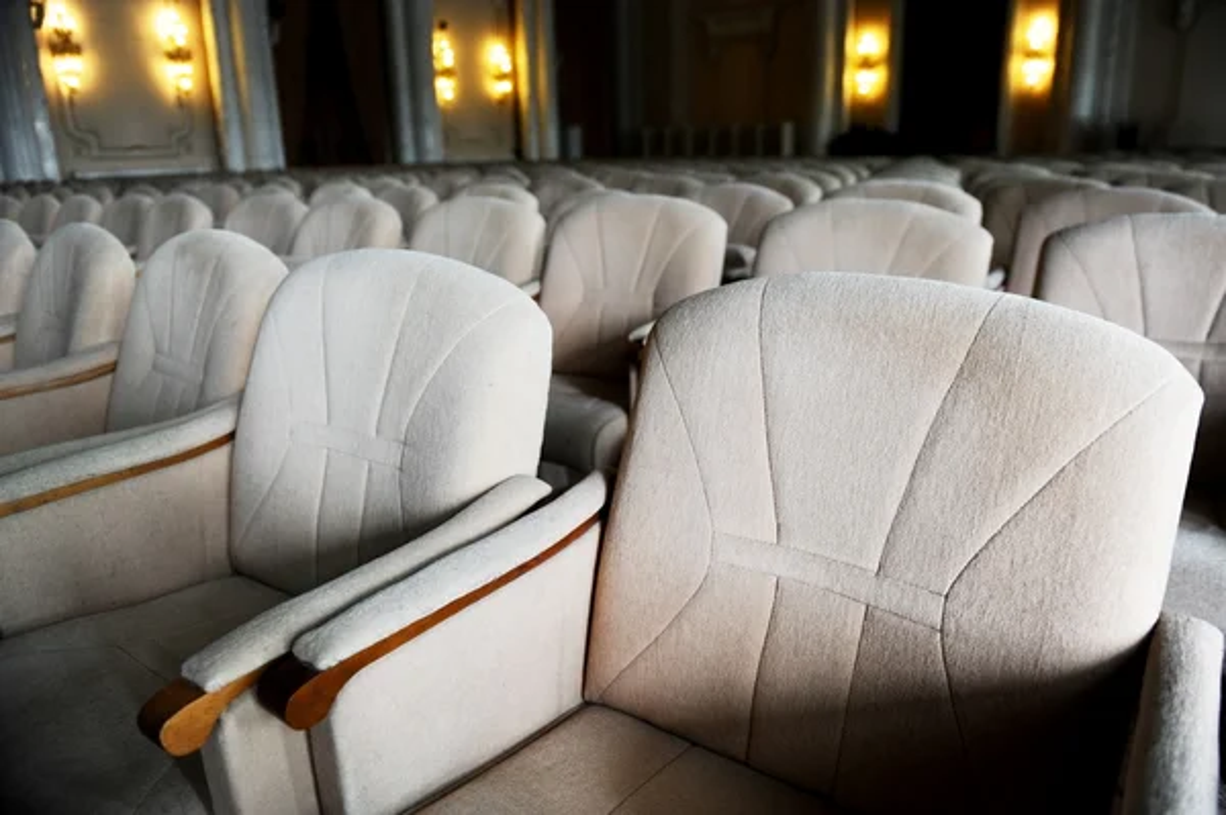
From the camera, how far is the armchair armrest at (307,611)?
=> I'd say 113 cm.
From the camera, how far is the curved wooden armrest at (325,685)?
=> I'd say 107 cm.
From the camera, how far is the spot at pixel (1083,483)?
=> I'd say 103 cm.
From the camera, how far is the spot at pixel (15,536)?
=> I'd say 141 cm.
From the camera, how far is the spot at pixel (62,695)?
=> I'd say 129 cm.
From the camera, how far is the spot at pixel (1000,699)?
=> I'd say 107 cm.
